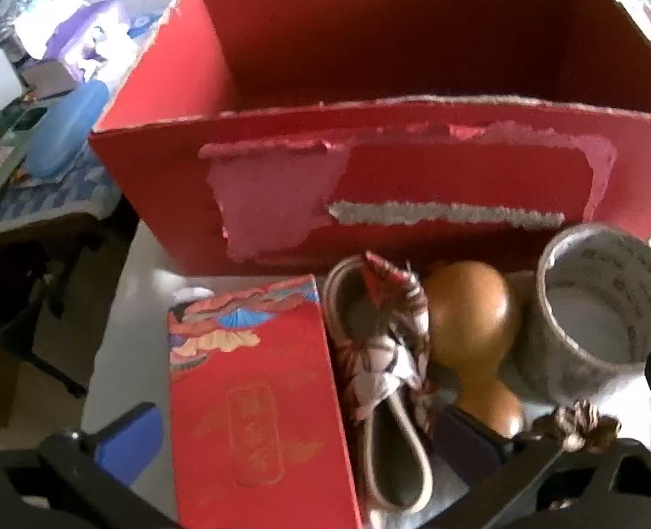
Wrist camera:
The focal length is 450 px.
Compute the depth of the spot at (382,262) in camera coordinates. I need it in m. 0.185 m.
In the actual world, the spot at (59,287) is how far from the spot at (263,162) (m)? 0.802 m.
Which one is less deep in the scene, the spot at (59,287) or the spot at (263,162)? The spot at (263,162).
